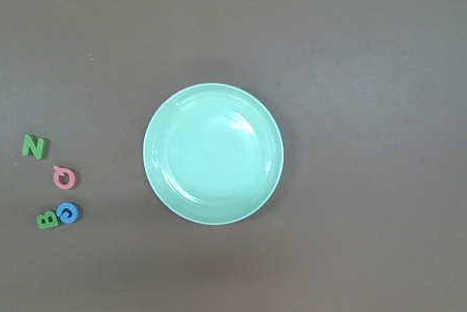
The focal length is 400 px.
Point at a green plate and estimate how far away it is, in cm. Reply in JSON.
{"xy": [213, 149], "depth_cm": 58.5}
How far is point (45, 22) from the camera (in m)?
0.565
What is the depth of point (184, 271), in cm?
62.2
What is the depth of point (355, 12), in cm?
55.1
